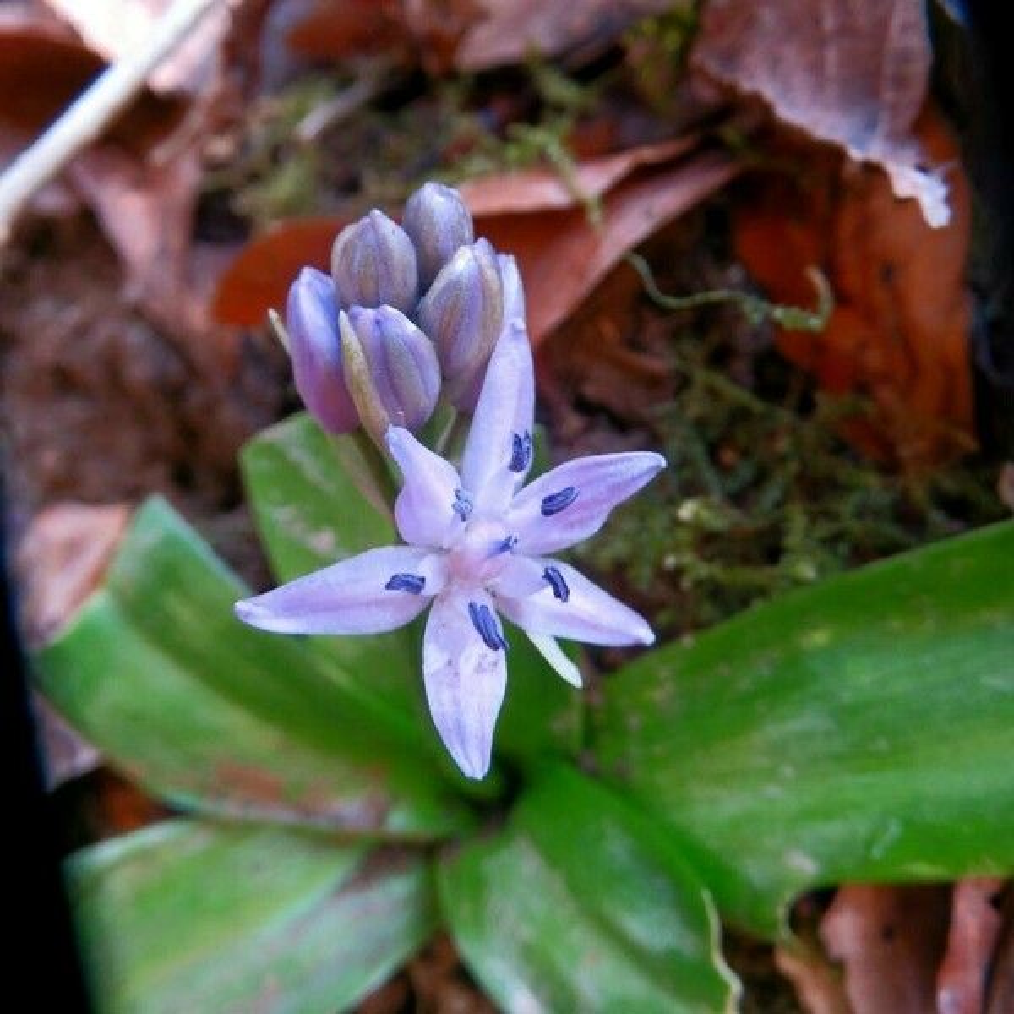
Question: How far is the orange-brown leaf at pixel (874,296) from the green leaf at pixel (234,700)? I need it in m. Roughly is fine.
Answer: 0.05 m

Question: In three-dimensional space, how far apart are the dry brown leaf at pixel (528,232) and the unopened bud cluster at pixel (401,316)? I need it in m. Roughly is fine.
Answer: 0.04 m

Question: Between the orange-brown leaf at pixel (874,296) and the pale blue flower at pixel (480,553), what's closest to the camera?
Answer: the pale blue flower

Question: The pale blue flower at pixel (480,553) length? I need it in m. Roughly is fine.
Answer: 0.02 m

